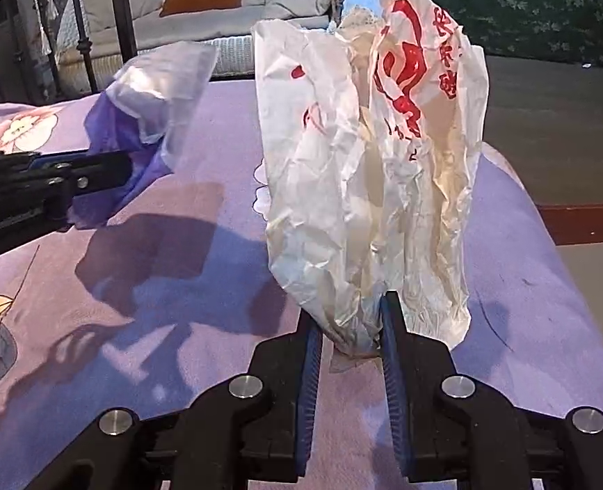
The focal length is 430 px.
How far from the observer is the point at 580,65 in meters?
1.908

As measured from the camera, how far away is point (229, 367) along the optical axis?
23.8cm

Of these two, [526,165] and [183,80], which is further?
[526,165]

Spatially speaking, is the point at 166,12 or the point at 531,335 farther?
the point at 166,12

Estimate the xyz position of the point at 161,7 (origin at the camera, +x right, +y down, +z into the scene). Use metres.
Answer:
(-0.653, -1.024, 1.619)

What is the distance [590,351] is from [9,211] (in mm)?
290

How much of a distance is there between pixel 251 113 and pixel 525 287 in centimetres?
32.7

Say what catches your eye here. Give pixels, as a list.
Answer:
- white plastic bag (371, 140)

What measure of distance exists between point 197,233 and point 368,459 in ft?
0.717

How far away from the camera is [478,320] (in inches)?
9.47

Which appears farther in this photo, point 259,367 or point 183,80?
point 183,80

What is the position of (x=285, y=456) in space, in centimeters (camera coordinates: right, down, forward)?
(-0.4, 3.6, 6.7)

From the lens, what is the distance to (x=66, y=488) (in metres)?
0.054

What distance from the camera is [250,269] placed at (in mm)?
305

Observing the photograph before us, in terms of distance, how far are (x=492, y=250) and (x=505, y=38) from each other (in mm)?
2170

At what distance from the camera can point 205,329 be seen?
0.263 meters

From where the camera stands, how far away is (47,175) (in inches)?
6.06

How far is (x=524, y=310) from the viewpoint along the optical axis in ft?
0.781
